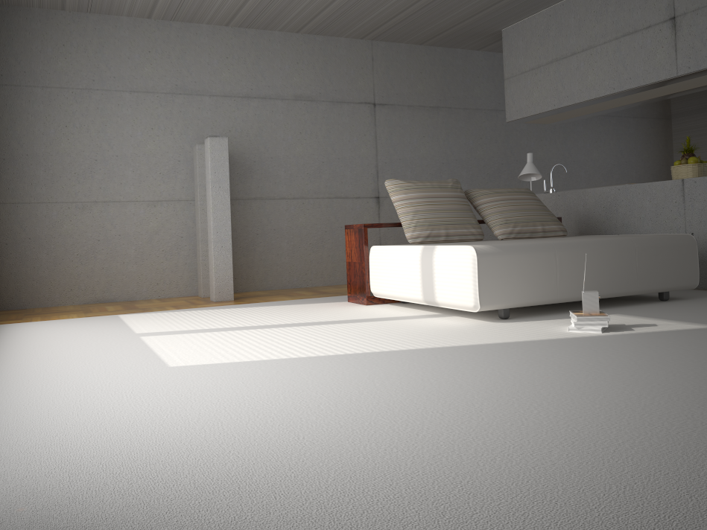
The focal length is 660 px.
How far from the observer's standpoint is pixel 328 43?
814 centimetres

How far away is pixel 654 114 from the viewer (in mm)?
10569

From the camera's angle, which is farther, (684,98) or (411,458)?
(684,98)

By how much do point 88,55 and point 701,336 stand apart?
6411 mm

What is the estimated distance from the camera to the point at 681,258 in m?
5.16

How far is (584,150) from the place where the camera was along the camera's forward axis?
9.95 meters

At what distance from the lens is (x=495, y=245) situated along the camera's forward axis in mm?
4482

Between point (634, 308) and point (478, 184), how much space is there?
4543 millimetres

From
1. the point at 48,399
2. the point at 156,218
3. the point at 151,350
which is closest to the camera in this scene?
the point at 48,399

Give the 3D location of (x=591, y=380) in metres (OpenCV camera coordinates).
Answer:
(0.97, 0.46, 2.70)

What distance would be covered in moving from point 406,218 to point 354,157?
2840 mm

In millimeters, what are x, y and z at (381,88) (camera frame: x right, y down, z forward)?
(371, -2304, 8482)

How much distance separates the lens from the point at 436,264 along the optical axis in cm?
476

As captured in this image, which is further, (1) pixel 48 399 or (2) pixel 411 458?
(1) pixel 48 399

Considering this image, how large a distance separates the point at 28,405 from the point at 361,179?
6.11 metres

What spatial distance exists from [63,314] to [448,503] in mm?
5386

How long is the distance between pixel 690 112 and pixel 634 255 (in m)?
6.81

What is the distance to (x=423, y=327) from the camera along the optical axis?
4332mm

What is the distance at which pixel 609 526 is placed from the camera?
141cm

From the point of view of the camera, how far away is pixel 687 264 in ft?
17.0

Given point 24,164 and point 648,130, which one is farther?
point 648,130

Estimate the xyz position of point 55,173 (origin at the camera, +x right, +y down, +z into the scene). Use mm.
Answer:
(-3140, -962, 6895)

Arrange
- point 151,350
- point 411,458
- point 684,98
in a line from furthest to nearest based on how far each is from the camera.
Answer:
point 684,98 > point 151,350 > point 411,458
